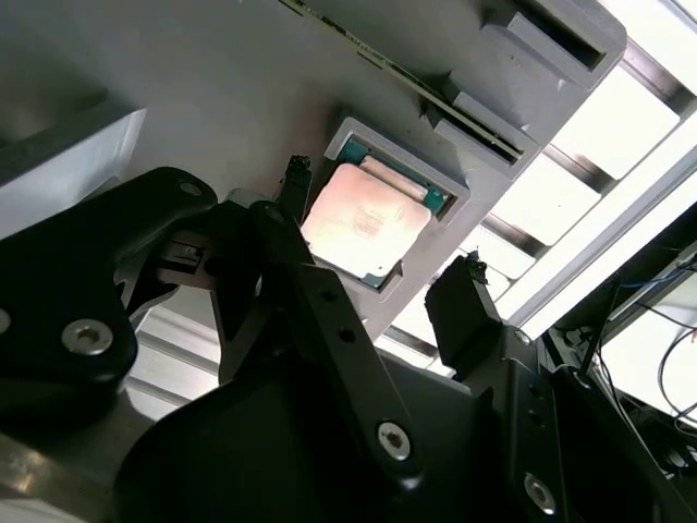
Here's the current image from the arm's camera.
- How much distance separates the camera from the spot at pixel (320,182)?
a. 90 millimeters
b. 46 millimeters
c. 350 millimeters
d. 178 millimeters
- d.
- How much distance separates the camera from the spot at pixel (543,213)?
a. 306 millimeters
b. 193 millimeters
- b.
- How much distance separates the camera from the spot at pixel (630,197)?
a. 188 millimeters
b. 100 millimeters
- a.
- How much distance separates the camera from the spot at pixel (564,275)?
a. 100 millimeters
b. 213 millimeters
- b.
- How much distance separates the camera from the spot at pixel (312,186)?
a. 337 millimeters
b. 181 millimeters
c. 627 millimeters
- b.
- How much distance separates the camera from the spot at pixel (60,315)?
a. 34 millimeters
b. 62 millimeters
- b.
